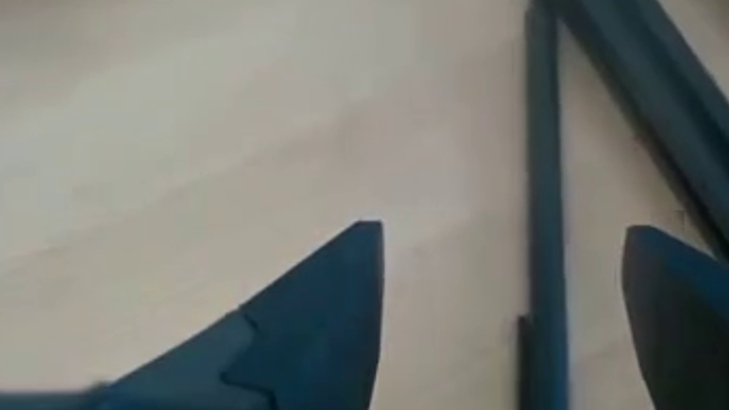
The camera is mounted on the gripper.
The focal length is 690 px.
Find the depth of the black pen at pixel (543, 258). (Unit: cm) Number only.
19.0
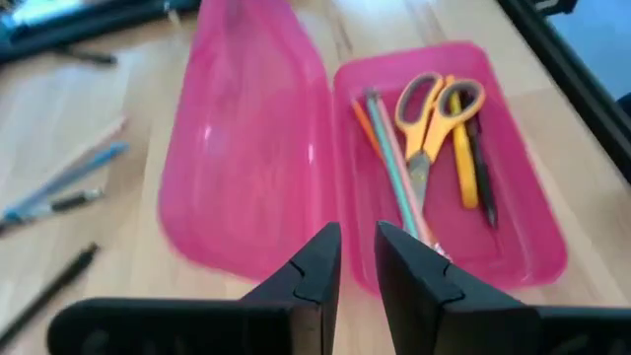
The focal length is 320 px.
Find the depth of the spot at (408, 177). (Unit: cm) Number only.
27.1
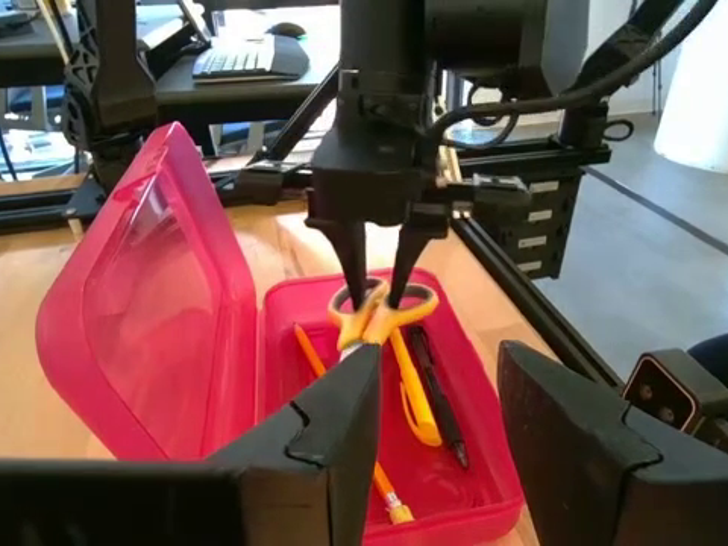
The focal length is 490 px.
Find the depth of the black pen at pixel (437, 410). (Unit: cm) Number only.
32.0
